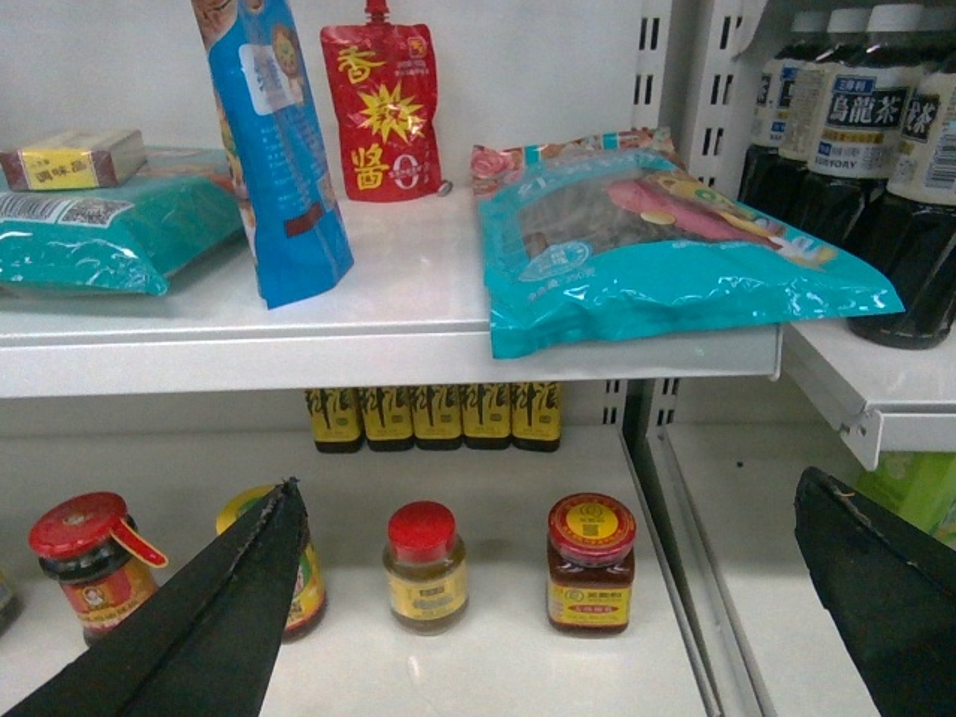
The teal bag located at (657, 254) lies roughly 24.6cm from the fingertips.
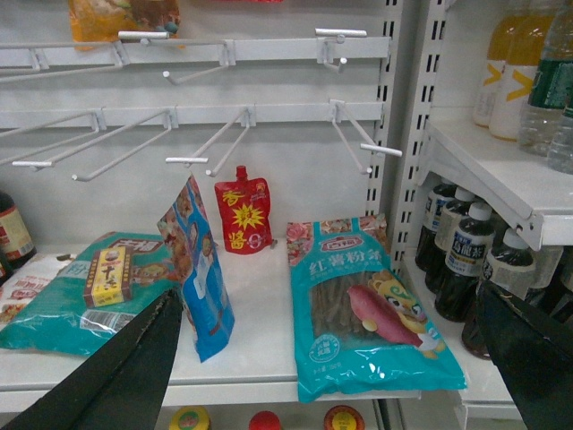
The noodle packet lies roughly 43.0cm from the fingertips.
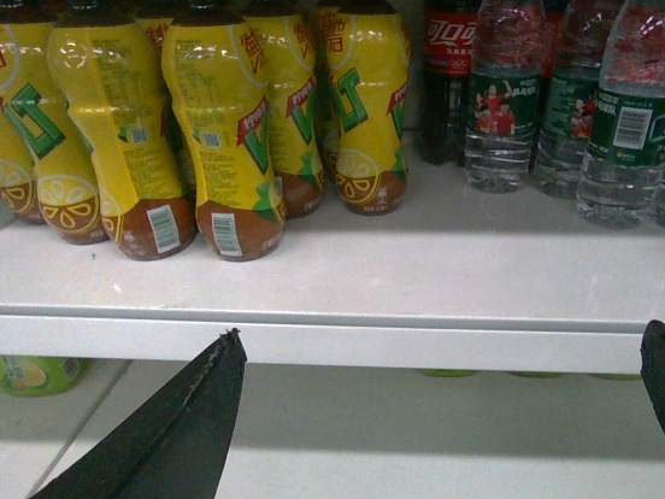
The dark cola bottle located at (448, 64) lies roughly 43.2cm from the fingertips.
